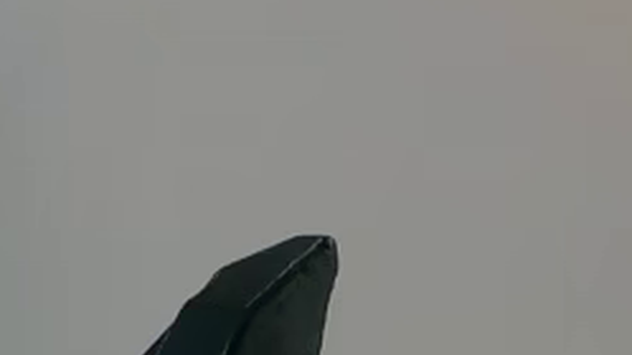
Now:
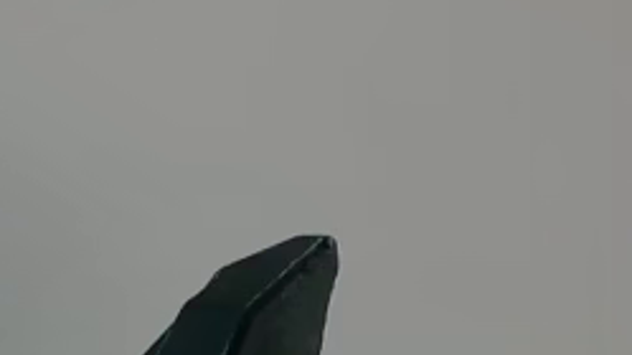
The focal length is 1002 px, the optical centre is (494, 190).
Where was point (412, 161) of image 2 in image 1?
[325, 26]
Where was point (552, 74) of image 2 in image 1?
out of view
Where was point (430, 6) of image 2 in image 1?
out of view
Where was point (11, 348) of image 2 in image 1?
out of view
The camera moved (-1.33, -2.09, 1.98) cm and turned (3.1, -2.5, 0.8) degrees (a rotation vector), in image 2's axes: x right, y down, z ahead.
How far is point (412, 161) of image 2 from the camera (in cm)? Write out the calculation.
In image 1: (325, 26)
Lens distortion: small
Corrected for the turn = (325, 26) rotated by (-3.1, 2.5, -0.8) degrees = (369, 84)
Parallax in y = 84 - 161 = -77 px
Pixels from centre = 84 - 190 = -106 px
Depth = (focal length · move down - pixels from centre · move ahead) / parallax = (1002 · (-2.09) - (-106) · 1.98) / (-77) = (-2094.18 - (-209.88)) / (-77) = -1884.3 / (-77) = 24.5 cm
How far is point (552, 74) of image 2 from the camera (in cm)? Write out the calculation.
In image 1: out of view, so can't triangulate
Depth by eye ≈ 26.3 cm
